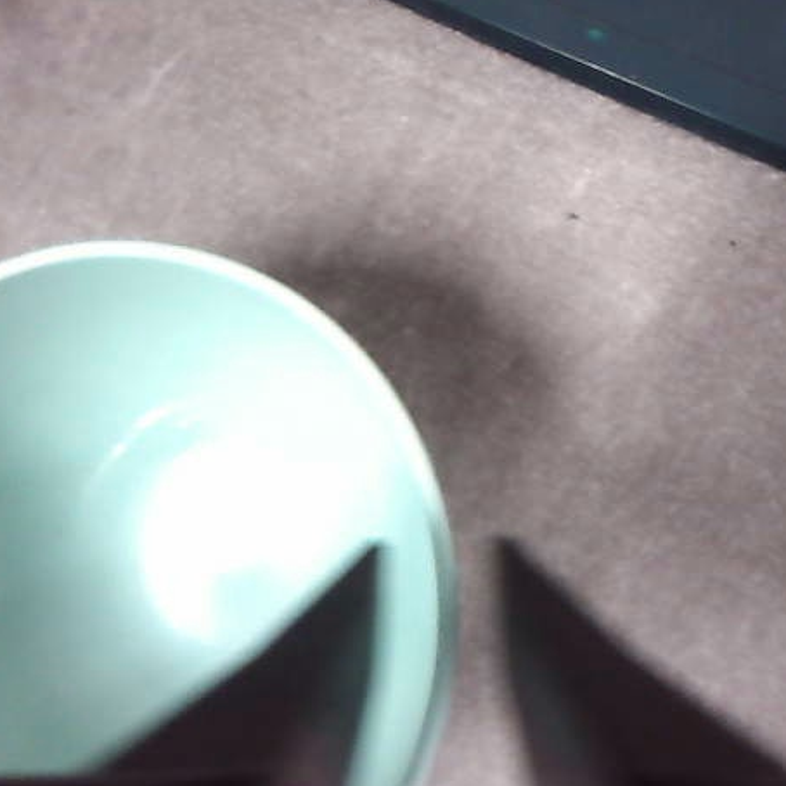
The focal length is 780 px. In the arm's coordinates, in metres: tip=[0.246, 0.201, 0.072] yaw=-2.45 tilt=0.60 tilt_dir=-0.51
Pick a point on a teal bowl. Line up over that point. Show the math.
Teal bowl: at (135, 449)
Spot straight below the gripper: (442, 564)
Gap right in the picture: about -0.078 m
Gap up in the picture: about 0.022 m
Picture right, in the arm's axes = (cos(yaw), sin(yaw)) = (cos(-2.45), sin(-2.45)) = (-0.770, -0.638)
Picture up, in the arm's axes = (-sin(yaw), cos(yaw)) = (0.638, -0.770)
Move = gap right * picture right + gap up * picture up = -0.078 * (-0.770, -0.638) + 0.022 * (0.638, -0.770) = (0.074, 0.033) m
Target = tip + move = (0.246, 0.201) + (0.074, 0.033) = (0.320, 0.234) m
Distance to move = sqrt(0.074^2 + 0.033^2) = 0.081 m
Lined up to begin with (within 0.02 m)? 0.081 >= 0.02, so no
